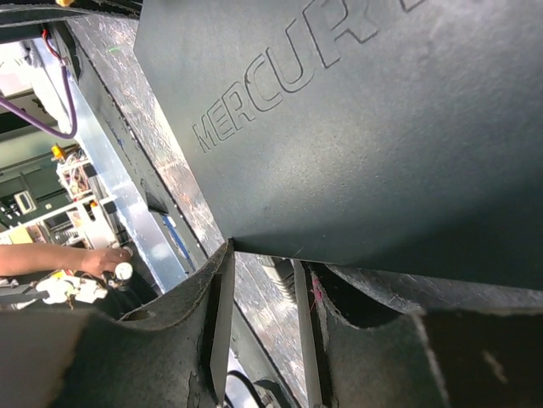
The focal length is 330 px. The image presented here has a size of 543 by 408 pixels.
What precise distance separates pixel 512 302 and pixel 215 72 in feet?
0.32

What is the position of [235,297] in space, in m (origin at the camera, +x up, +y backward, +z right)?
(-0.081, -0.291, -0.030)

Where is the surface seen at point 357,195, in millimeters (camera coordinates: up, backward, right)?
(2, -70, 18)

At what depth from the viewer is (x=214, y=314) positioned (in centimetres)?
8.8

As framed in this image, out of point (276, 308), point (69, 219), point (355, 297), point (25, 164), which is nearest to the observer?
point (355, 297)

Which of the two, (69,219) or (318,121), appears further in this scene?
(69,219)

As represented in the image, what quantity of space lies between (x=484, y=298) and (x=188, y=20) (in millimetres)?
112

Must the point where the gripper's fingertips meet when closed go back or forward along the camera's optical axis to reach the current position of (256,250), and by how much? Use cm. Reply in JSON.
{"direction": "back", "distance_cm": 1.9}

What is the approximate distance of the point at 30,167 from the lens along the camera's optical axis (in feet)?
14.55

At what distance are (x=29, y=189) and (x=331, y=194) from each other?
5.33m

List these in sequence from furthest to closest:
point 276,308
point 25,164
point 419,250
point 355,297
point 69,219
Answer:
point 25,164 → point 69,219 → point 276,308 → point 355,297 → point 419,250

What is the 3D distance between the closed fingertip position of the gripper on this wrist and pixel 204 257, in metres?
0.18

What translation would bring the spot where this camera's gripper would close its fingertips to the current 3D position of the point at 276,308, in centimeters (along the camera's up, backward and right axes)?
(-4.8, -7.0, 0.6)

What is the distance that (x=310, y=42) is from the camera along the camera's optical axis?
62 millimetres

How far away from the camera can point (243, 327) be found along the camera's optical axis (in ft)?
1.01

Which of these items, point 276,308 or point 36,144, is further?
point 36,144

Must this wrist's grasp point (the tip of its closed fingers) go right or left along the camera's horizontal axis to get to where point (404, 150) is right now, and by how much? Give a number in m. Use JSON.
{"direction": "right", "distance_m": 0.025}

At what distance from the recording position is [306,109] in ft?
0.23

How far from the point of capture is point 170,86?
0.417ft

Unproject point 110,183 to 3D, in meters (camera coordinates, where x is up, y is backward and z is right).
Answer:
(0.042, -0.639, -0.309)

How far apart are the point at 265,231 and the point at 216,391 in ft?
0.17

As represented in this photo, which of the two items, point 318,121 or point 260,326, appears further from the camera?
point 260,326

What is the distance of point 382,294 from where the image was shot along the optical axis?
0.12m

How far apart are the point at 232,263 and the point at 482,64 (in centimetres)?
10.3

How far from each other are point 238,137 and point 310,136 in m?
0.03

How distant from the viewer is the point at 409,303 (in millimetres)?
111

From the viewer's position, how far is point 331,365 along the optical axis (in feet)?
0.23
